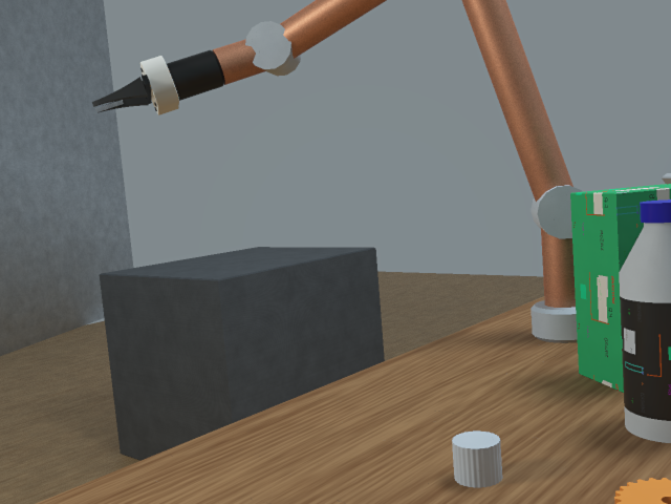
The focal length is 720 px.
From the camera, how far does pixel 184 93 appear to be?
826 mm

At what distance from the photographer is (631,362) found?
18.57 inches

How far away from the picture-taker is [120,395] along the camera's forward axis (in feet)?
7.76

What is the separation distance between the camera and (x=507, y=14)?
0.72 m

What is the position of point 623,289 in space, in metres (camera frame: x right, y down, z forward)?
(0.193, 0.025, 0.474)

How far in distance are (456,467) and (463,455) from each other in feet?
0.04

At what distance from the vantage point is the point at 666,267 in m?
0.45

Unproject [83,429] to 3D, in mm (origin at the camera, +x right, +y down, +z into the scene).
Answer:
(-936, 661, 2705)

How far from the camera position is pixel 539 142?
72.4 cm

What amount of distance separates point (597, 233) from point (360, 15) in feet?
1.26

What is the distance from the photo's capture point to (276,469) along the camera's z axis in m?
0.48

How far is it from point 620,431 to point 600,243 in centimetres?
15.7

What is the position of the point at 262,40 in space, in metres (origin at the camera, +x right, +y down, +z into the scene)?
(-0.084, -0.244, 0.831)

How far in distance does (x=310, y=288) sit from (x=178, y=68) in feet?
4.74

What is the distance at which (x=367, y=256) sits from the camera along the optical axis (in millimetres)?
2426

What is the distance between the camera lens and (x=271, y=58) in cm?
83.2
